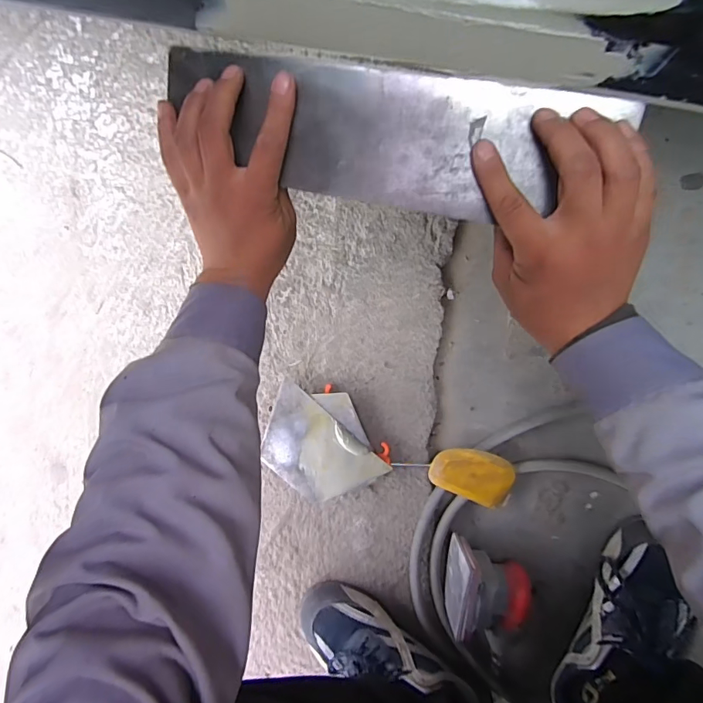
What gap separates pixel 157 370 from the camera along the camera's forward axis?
0.34 meters

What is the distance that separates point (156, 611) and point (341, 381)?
381mm

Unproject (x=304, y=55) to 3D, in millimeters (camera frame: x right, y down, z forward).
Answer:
(-33, -207, 320)

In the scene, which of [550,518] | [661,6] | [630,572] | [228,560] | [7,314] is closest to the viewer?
[661,6]

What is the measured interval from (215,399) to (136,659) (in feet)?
0.52

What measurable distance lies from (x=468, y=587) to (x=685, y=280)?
445mm

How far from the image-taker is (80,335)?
0.66 metres

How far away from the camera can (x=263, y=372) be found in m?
0.62

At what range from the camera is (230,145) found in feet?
1.09

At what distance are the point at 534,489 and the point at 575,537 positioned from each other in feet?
0.26

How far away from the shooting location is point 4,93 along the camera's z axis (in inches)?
25.67

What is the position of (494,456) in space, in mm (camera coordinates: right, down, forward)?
(180, 132, 575)

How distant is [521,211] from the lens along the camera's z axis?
0.970 ft

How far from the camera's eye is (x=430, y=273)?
587mm

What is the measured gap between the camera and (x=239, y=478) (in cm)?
33.0

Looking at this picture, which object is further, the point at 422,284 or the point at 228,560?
the point at 422,284

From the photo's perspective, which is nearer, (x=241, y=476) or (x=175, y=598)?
(x=175, y=598)

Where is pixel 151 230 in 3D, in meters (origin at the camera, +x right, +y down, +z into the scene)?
(-0.278, -0.167, 0.632)

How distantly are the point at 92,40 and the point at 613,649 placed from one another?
0.99 m

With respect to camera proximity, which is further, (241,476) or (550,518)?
(550,518)

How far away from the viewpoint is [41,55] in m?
0.64

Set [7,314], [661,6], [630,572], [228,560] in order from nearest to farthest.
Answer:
[661,6] < [228,560] < [630,572] < [7,314]

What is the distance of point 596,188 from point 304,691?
0.49 meters
